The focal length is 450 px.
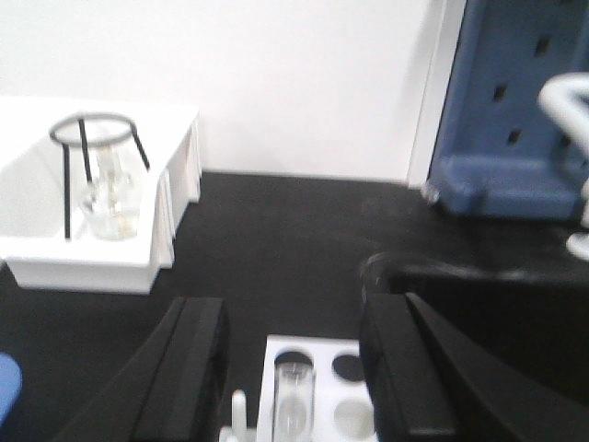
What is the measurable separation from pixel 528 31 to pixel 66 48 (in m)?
0.576

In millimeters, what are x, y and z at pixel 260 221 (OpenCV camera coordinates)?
(-41, 17, 569)

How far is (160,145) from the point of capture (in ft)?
1.919

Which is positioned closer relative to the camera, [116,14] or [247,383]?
[247,383]

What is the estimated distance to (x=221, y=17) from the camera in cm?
57.3

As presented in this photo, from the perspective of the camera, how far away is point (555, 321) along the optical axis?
451 mm

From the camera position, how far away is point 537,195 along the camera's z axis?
1.805ft

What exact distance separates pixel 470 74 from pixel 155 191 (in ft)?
1.315

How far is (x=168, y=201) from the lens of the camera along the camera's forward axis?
0.458 metres

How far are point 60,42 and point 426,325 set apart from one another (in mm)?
655

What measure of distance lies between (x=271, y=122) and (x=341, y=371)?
43.7cm

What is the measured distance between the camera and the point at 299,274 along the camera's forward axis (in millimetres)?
485

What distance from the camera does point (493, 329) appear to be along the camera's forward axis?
0.437 m

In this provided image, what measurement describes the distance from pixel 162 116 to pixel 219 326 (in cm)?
51.8

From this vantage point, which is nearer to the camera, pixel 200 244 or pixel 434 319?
pixel 434 319

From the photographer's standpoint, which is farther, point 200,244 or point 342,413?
point 200,244

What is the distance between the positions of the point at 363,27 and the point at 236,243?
1.015 feet

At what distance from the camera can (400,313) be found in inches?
4.04

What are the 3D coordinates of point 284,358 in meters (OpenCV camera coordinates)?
(-0.005, 0.089, 0.272)

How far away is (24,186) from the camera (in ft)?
1.502

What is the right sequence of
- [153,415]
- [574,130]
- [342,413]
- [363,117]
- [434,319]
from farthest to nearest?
[363,117]
[574,130]
[342,413]
[434,319]
[153,415]

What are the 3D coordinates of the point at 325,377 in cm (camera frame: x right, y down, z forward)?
(1.8, 9.7, 26.3)

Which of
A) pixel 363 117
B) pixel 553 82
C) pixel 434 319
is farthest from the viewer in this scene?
pixel 363 117
